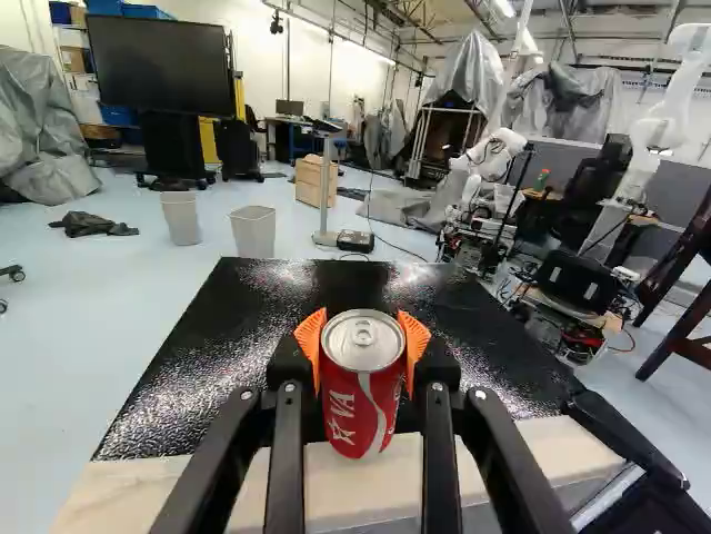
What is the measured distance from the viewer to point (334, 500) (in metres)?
0.19

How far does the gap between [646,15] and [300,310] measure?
8.88 metres

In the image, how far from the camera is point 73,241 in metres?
2.03

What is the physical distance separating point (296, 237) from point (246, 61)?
526.0cm

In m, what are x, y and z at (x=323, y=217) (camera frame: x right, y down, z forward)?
(-0.404, -0.577, 2.522)

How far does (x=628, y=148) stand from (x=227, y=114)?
3788 mm

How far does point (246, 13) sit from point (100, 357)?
678.5 centimetres

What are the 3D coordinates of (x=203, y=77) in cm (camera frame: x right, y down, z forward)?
(-180.4, -222.9, 289.7)

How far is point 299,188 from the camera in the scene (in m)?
3.68

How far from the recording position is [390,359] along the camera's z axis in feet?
0.54

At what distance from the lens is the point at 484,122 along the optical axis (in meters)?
4.41

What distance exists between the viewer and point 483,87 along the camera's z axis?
4275 millimetres

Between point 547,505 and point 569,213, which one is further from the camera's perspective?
point 569,213

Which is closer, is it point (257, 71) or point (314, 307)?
point (314, 307)

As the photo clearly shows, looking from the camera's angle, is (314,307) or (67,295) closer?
(314,307)

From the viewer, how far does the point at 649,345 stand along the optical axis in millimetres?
1765

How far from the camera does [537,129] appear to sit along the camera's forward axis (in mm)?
3026

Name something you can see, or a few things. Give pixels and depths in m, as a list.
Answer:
- upright red can [360, 403]: 0.171 m
